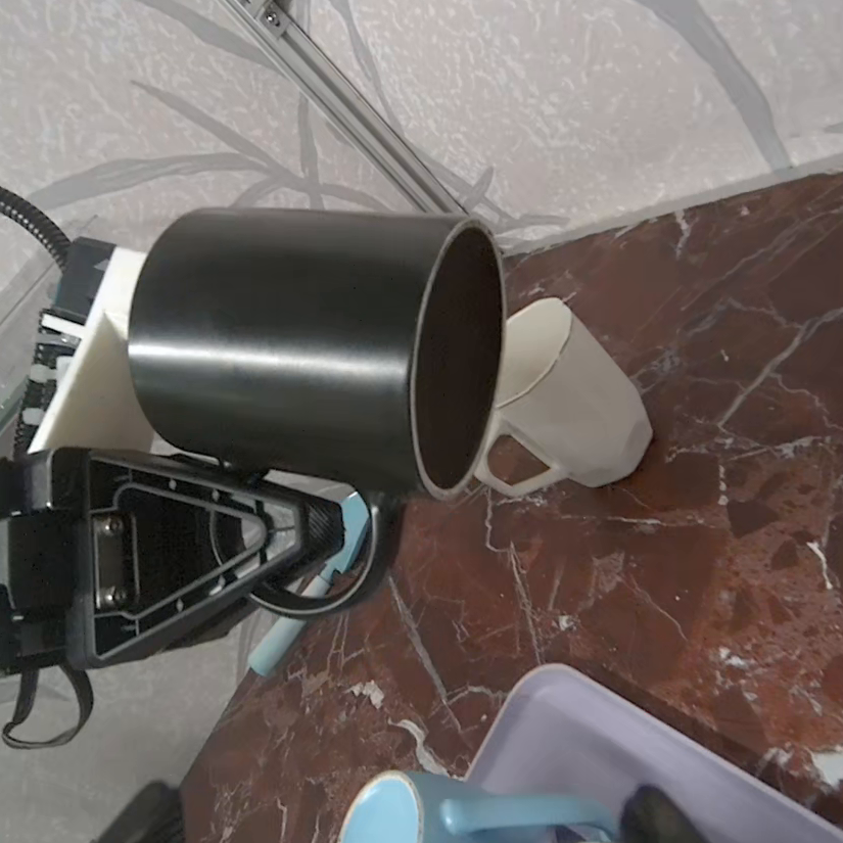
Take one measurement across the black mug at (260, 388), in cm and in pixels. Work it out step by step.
Actual size: about 10.9 cm
Endpoints: (134, 384), (493, 398)
Size in pixels = sqrt((493 - 134)^2 + (398 - 384)^2) = 359 px
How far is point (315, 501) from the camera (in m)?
0.221
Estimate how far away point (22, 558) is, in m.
0.213
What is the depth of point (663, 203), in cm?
65.9
